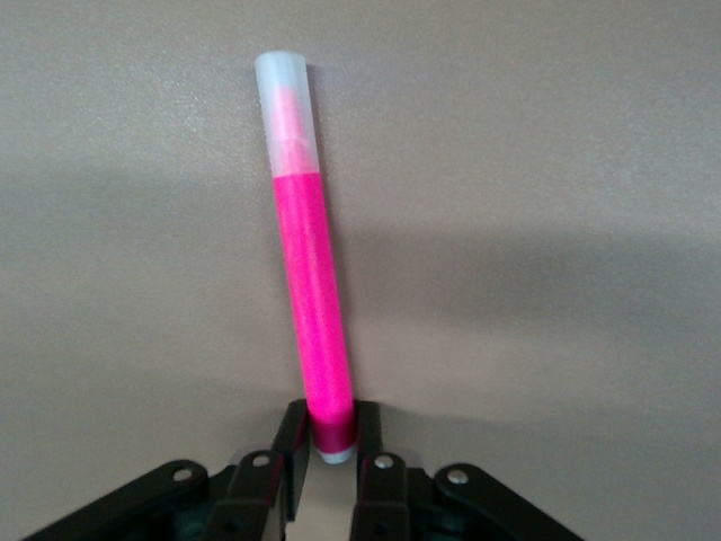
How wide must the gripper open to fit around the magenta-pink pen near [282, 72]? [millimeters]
15 mm

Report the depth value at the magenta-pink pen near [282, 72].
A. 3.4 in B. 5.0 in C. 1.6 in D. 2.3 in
B.

